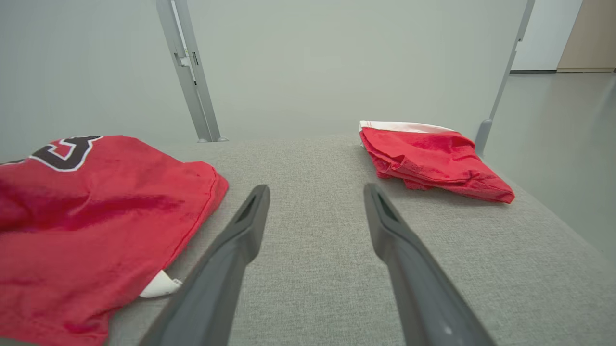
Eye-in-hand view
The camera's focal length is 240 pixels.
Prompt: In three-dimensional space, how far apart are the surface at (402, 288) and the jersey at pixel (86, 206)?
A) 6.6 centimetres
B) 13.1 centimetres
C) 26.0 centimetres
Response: C) 26.0 centimetres

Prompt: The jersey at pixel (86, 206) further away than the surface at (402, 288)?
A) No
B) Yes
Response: B) Yes

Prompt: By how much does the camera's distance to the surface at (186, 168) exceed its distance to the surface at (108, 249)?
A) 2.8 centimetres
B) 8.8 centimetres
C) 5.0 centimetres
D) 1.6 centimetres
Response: B) 8.8 centimetres

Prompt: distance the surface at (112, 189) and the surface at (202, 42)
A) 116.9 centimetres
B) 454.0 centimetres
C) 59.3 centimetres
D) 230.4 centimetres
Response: C) 59.3 centimetres

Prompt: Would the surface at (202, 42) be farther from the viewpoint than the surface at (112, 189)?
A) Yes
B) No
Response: A) Yes

